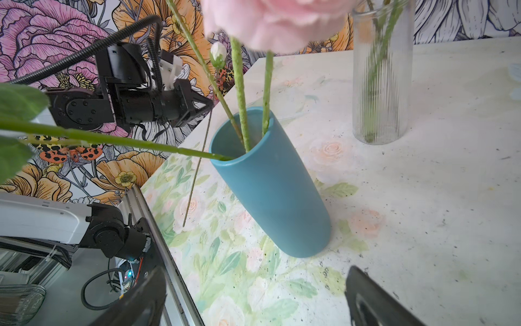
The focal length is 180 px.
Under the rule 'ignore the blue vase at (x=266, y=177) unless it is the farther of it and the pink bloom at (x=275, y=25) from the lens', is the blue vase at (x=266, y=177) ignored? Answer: No
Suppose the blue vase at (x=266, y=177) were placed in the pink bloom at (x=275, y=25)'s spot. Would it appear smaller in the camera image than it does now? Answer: No
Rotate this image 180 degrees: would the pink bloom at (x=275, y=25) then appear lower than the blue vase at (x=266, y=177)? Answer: Yes
